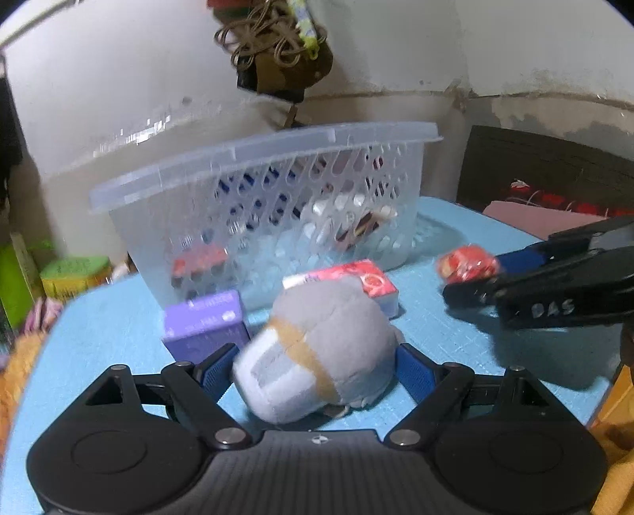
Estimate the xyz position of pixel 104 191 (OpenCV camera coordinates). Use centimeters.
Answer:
(-13.2, -5.6, 14.2)

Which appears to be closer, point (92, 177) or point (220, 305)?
point (220, 305)

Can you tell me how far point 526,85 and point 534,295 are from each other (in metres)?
1.237

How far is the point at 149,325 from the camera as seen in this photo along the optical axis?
0.236 metres

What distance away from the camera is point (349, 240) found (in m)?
0.233

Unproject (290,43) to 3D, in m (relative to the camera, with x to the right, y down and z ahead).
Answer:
(-0.069, -0.619, 0.584)

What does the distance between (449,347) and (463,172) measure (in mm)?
1257

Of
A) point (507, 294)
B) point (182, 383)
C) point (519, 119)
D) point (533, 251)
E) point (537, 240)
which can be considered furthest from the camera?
point (519, 119)

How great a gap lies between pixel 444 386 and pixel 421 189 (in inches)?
49.91

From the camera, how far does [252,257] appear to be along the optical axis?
8.28 inches

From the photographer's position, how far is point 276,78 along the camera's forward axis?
0.646 m

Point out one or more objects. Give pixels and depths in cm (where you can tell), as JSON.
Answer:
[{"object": "red tissue pack", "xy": [378, 283], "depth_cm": 19.9}, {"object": "purple box", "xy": [206, 325], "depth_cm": 16.1}, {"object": "clear perforated basket", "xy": [274, 210]}, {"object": "grey plush toy", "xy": [317, 353], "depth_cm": 11.9}, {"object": "blue table", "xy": [98, 336], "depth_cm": 22.7}, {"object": "green tin", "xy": [73, 275], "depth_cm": 72.8}]

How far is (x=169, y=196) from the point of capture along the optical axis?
0.162 m

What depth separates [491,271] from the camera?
0.173m

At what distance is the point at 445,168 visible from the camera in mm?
1180

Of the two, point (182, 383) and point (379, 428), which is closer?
point (182, 383)

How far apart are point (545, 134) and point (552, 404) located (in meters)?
1.227

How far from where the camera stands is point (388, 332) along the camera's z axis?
135mm
